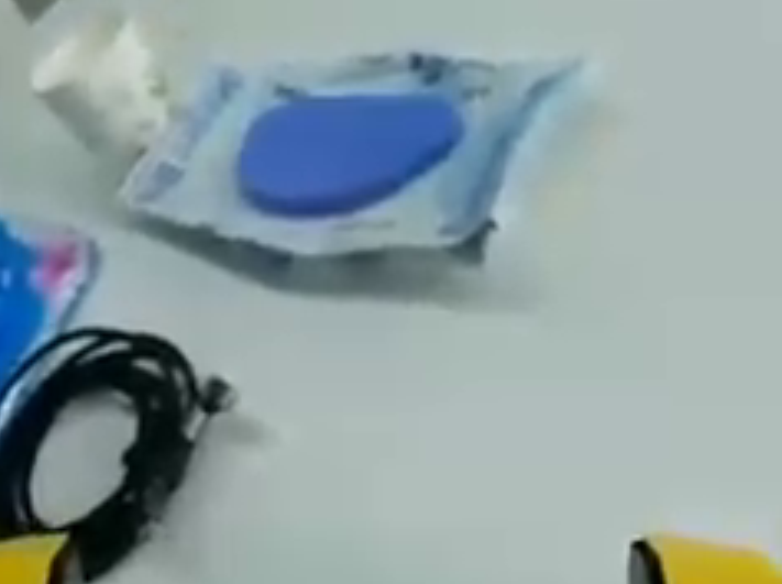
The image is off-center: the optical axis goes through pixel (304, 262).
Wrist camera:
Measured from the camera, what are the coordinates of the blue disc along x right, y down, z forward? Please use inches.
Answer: [-0.3, -1.4, 11.8]
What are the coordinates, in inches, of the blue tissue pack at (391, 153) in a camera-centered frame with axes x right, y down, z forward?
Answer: [0.9, -1.3, 11.0]
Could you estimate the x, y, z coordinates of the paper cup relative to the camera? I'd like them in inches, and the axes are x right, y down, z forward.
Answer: [-4.7, -3.0, 12.9]
